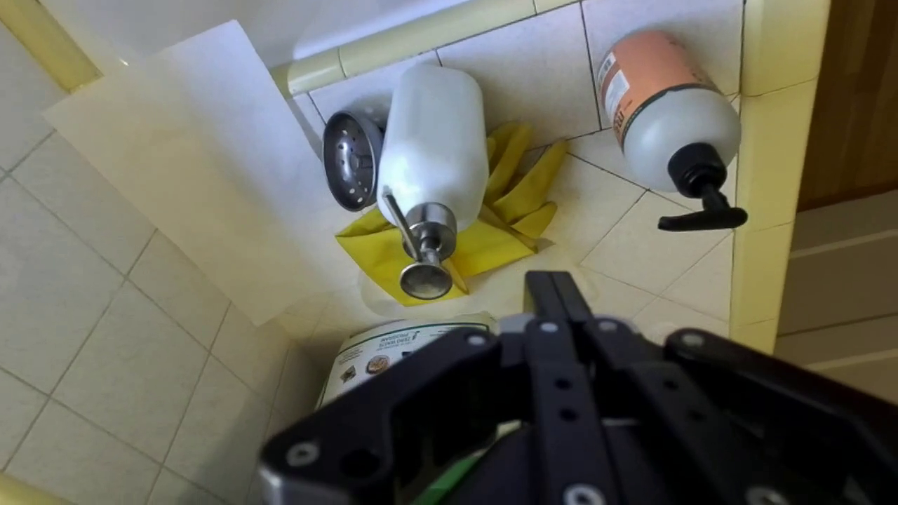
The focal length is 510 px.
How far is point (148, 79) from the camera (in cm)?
39.8
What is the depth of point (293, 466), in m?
0.083
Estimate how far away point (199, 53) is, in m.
0.391
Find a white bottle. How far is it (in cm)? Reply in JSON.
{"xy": [435, 163], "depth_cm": 30.6}
